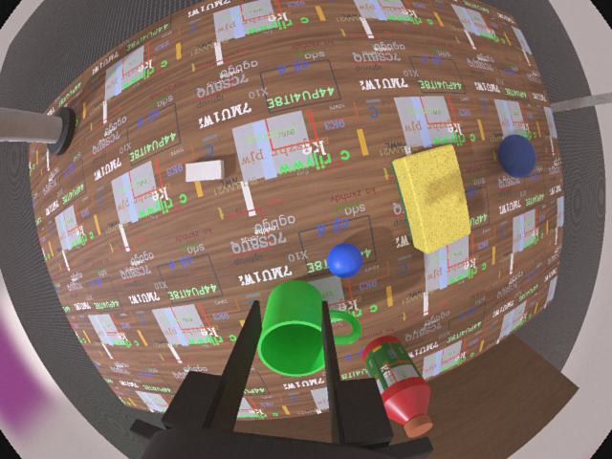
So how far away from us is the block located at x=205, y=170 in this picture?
9.3 inches

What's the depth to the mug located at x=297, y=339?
10.2 inches

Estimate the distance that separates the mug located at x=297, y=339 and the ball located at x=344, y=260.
4.7 inches

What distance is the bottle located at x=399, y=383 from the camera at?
8.1 inches

